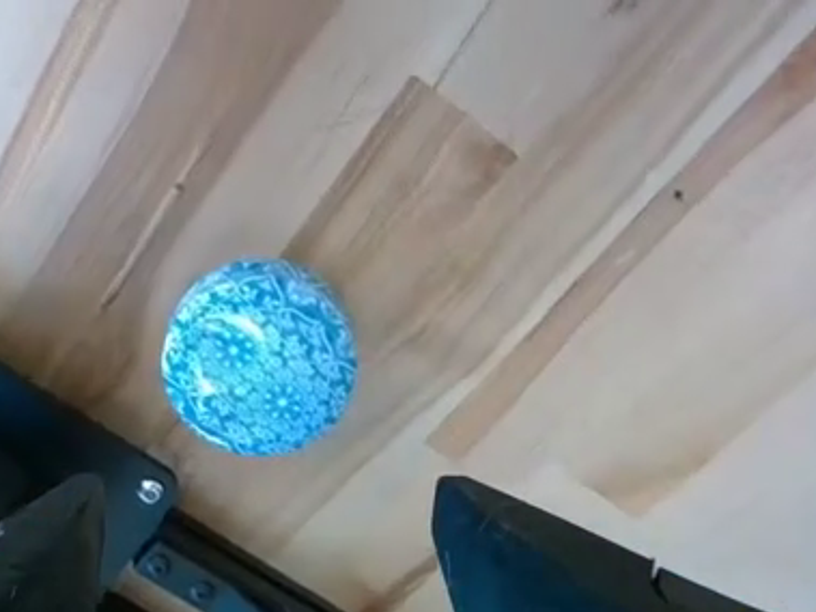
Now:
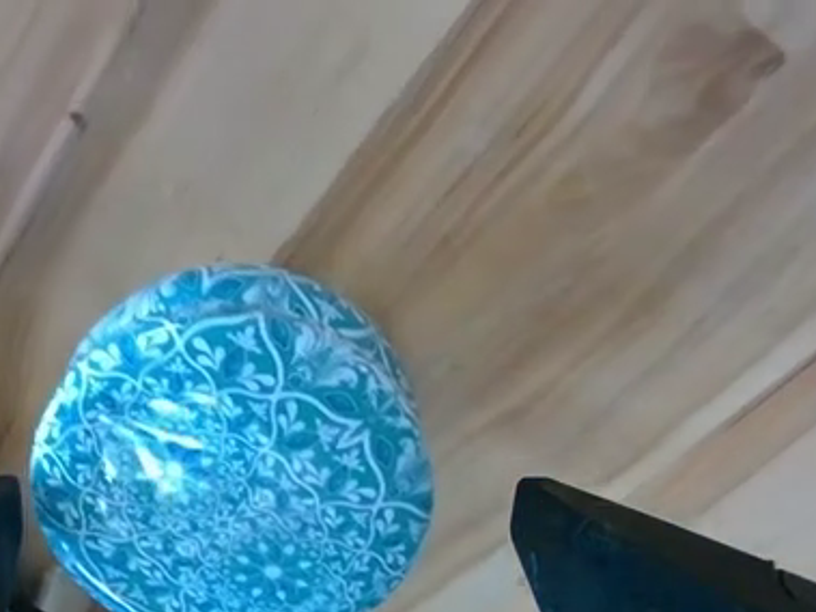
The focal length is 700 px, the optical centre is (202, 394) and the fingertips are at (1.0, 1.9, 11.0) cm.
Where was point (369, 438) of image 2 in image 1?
[323, 329]
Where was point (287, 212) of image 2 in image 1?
[287, 228]
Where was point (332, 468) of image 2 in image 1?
[307, 345]
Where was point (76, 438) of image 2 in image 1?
[187, 337]
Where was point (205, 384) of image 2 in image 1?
[248, 306]
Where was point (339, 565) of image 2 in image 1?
[314, 397]
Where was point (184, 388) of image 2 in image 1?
[238, 309]
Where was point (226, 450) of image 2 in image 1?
[258, 339]
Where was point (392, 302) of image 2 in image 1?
[342, 275]
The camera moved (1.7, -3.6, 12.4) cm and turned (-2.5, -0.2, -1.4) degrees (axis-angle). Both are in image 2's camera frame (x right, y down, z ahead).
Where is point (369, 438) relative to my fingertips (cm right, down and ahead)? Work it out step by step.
Same point in image 1: (323, 329)
Lens distortion: small
Corrected for the turn = (323, 329) rotated by (2.5, 0.2, 1.4) degrees = (328, 301)
Parallax in y = 301 - 438 = -137 px
Pixels from centre = 301 - 394 = -93 px
Depth = (focal length × move down - pixels from centre × move ahead) / parallax = (700 × (-3.6) - (-93) × 12.4) / (-137) = (-2520 - (-1153.2)) / (-137) = -1366.8 / (-137) = 10.0 cm
Right of the camera = (x - centre x) × depth / focal length = (369 - 202) × 10.0 / 700 = 2.4 cm
Down from the camera = (y - centre y) × depth / focal length = (438 - 394) × 10.0 / 700 = 0.6 cm
Offset = (right, down, depth) - fingertips = (2.4, 0.6, 10.0) - (1.0, 1.9, 11.0) = (1.4, -1.3, -1.0) cm
Between the fingers? maybe
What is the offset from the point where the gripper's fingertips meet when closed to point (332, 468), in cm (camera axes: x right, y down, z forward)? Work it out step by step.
Same point in image 1: (307, 345)
Lens distortion: small
Corrected for the turn = (307, 345) rotated by (2.5, 0.2, 1.4) degrees = (311, 317)
Parallax in y = 317 - 468 = -151 px
Pixels from centre = 317 - 394 = -77 px
Depth = (focal length × move down - pixels from centre × move ahead) / parallax = (700 × (-3.6) - (-77) × 12.4) / (-151) = (-2520 - (-954.8)) / (-151) = -1565.2 / (-151) = 10.4 cm
Right of the camera = (x - centre x) × depth / focal length = (332 - 202) × 10.4 / 700 = 1.9 cm
Down from the camera = (y - centre y) × depth / focal length = (468 - 394) × 10.4 / 700 = 1.1 cm
Offset = (right, down, depth) - fingertips = (1.9, 1.1, 10.4) - (1.0, 1.9, 11.0) = (0.9, -0.8, -0.6) cm
Between the fingers? yes
